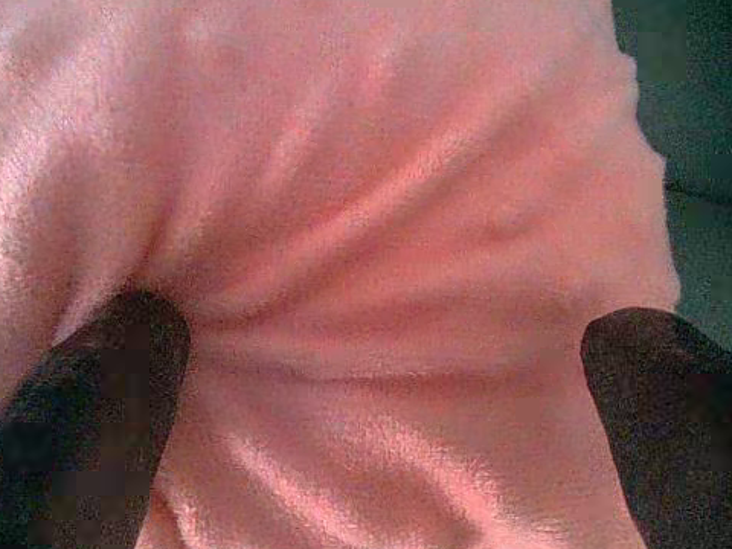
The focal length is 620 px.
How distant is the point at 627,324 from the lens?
9.5cm

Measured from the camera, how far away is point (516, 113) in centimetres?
11.4

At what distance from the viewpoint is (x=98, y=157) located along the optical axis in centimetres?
8.5

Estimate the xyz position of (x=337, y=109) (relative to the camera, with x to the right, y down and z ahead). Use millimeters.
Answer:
(-5, -26, 99)

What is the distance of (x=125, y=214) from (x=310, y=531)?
61 mm

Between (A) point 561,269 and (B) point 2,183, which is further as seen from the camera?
(A) point 561,269

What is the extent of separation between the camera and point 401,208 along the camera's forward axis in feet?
0.349

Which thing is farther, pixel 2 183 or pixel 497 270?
pixel 497 270

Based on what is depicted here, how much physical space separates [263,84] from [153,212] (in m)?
0.026

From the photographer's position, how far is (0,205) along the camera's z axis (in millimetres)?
83

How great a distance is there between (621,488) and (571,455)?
1.5 centimetres

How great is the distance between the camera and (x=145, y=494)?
3.32 inches

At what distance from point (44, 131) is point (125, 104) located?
12 millimetres

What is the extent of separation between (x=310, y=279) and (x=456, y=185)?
0.031 metres

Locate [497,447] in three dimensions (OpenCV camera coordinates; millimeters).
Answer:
(23, 30, 107)

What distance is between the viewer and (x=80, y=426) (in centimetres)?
6.5

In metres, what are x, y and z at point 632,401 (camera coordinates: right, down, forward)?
(0.039, 0.019, 0.090)

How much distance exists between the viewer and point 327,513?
105 millimetres

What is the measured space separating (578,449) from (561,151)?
0.182 feet

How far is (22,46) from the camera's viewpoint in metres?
0.088

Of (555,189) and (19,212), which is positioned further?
(555,189)
